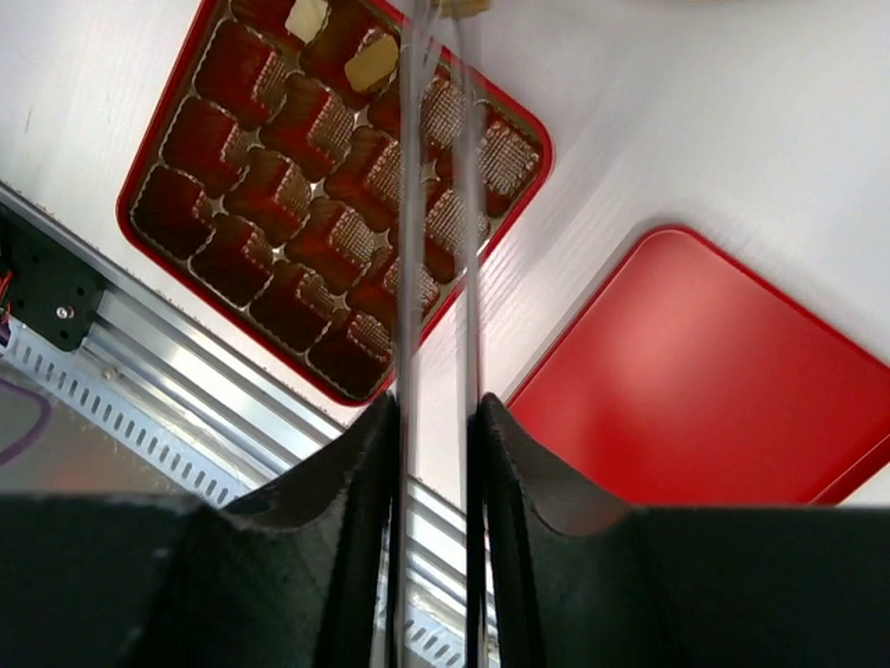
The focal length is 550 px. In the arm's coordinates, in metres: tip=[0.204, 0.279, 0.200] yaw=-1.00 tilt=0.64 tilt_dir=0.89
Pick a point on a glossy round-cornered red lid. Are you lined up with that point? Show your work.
Glossy round-cornered red lid: pixel (693, 388)
Where the gripper would land, going straight down: (512, 283)
Gap right in the picture ~ 0.107 m
Gap up in the picture ~ -0.057 m
Picture right, in the arm's axes = (cos(yaw), sin(yaw)) = (cos(-1.00), sin(-1.00)) = (0.540, -0.841)
Picture up, in the arm's axes = (-sin(yaw), cos(yaw)) = (0.841, 0.540)
Move = gap right * picture right + gap up * picture up = 0.107 * (0.540, -0.841) + (-0.057) * (0.841, 0.540) = (0.010, -0.121) m
Target = tip + move = (0.204, 0.279) + (0.010, -0.121) = (0.214, 0.158) m
Length of the move = sqrt(0.010**2 + (-0.121)**2) = 0.121 m
Lined up (within 0.02 m)? 0.121 >= 0.02, so no
